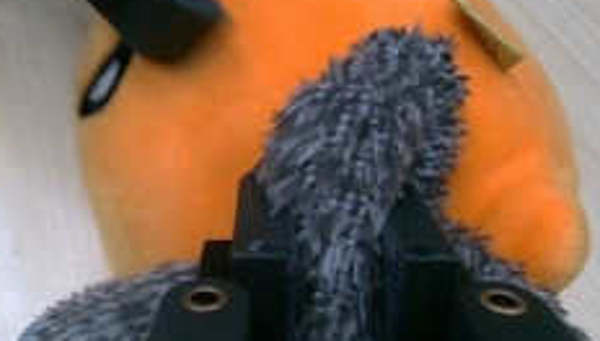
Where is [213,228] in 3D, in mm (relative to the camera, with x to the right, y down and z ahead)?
(-17, 12, 111)

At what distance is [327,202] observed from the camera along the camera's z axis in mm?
84

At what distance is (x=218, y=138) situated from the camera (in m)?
0.11

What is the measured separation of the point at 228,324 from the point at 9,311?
5.63 inches

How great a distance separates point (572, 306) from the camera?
0.663ft

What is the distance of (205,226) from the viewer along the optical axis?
111mm

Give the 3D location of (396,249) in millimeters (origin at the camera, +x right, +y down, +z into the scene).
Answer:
(13, 11, 77)

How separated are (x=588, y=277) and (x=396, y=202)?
153 millimetres

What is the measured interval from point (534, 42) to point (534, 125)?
0.18 meters

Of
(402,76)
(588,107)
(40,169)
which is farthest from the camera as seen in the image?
(588,107)

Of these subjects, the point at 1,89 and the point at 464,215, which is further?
the point at 1,89

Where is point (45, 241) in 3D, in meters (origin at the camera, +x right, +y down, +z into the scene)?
(-0.089, 0.025, 0.189)

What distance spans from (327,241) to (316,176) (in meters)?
0.01

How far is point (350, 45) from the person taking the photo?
10.6 cm

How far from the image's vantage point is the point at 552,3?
29.0 cm

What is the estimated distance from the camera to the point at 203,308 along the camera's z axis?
2.65 inches

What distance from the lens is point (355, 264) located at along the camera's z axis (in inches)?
3.17

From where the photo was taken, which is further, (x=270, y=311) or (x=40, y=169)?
(x=40, y=169)

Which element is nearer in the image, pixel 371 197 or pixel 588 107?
pixel 371 197

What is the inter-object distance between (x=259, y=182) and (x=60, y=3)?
8.03 inches

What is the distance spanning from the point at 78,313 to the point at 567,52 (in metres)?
0.26

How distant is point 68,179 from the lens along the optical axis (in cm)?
20.3

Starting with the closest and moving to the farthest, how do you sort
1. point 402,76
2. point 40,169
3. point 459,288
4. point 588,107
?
point 459,288 < point 402,76 < point 40,169 < point 588,107
